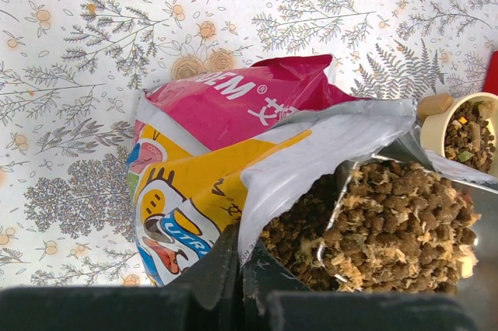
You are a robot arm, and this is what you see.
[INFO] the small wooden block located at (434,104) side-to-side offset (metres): right 0.243
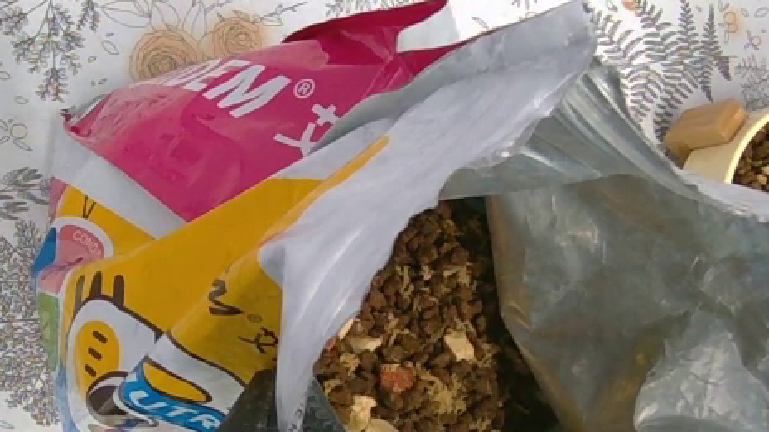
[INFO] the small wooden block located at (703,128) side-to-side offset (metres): right 0.240
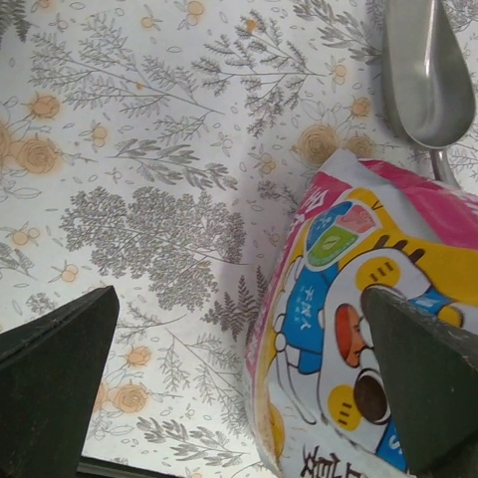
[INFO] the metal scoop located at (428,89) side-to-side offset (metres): right 0.177
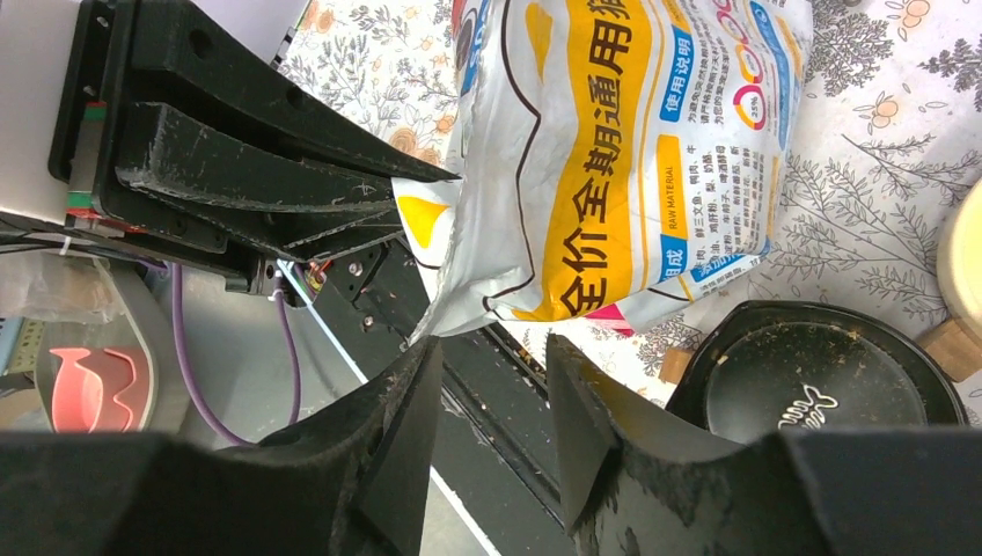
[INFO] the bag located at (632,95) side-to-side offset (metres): right 0.049
